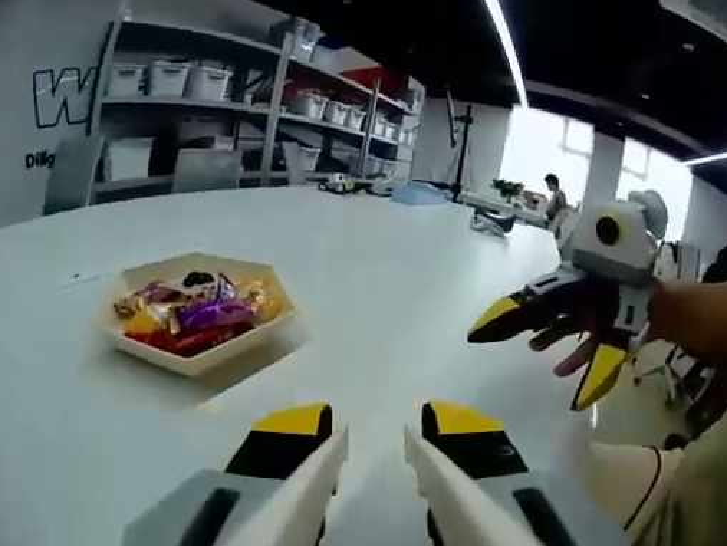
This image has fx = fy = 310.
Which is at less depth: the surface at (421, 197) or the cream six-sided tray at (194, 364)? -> the cream six-sided tray at (194, 364)
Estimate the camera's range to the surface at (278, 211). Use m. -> 0.80 metres
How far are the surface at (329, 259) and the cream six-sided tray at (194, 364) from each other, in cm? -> 34 centimetres
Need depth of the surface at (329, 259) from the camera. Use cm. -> 50 centimetres
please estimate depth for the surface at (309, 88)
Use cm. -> 289 centimetres
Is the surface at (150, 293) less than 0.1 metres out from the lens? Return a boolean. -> false
